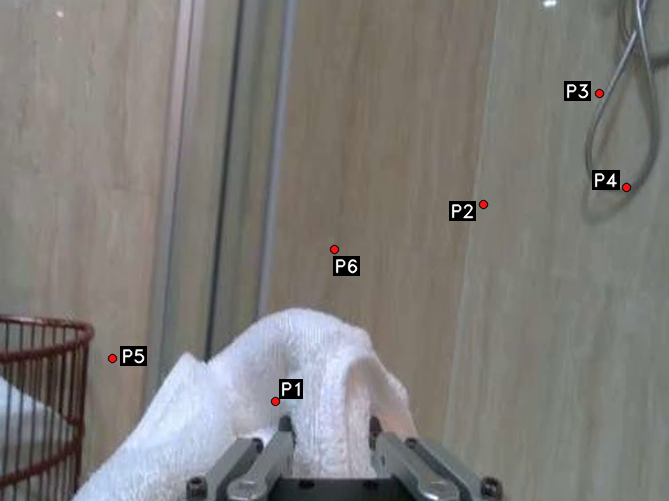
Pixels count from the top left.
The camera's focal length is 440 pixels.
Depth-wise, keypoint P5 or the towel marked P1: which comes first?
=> The towel marked P1.
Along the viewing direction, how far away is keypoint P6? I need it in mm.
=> 1116 millimeters.
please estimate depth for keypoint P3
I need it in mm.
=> 1067 millimeters.
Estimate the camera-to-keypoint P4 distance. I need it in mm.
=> 989 millimeters.
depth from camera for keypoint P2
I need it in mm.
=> 1287 millimeters.
